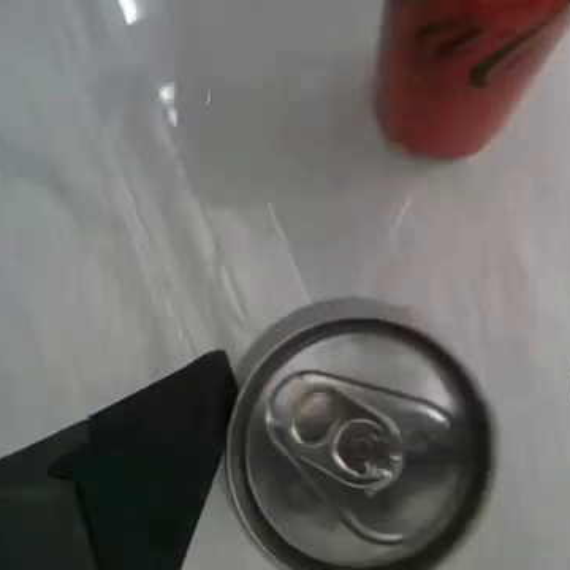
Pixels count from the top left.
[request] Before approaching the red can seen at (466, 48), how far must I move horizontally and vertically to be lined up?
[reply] right 0.9 inches, up 2.7 inches
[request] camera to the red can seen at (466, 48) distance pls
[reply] 6.4 inches
